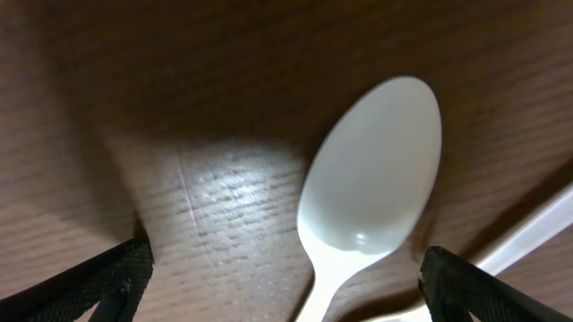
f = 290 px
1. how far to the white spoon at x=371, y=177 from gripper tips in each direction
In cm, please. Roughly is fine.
3 right, 3 up and 0 forward
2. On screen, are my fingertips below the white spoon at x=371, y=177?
yes
